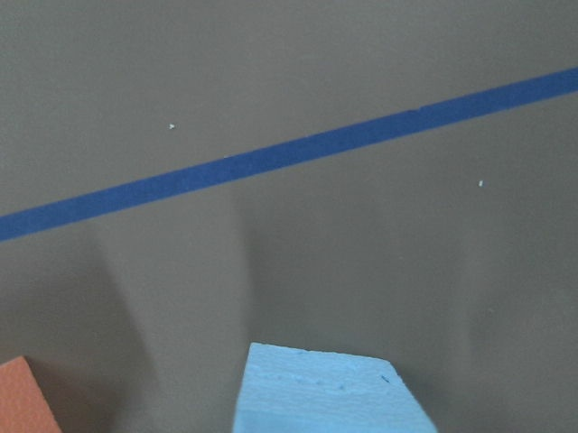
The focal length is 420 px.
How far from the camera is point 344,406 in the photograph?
0.13 metres

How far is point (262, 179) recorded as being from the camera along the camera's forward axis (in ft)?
0.56

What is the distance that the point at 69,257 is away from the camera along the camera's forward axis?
0.17 m

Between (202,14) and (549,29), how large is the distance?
0.474 ft

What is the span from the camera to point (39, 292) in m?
0.17

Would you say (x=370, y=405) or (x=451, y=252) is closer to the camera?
(x=370, y=405)

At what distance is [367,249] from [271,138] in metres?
0.06

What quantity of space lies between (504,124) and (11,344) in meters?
0.22

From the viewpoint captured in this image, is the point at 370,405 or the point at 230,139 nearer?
the point at 370,405

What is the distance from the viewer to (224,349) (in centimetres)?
17.4

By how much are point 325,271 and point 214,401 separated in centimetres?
7.1

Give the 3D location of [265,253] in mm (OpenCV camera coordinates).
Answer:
(-10, 15, 173)

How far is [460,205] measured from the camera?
17.6cm

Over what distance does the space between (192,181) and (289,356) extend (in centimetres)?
8.0

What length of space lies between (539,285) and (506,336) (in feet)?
0.09

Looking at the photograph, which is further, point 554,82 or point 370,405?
point 554,82

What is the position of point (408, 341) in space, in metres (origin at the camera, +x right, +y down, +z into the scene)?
(0.051, 0.052, 0.178)

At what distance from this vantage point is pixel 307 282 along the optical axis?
175 mm

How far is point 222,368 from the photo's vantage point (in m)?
0.17

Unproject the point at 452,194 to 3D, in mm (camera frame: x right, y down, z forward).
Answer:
(69, -10, 176)

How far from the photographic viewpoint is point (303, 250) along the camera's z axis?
0.17 m
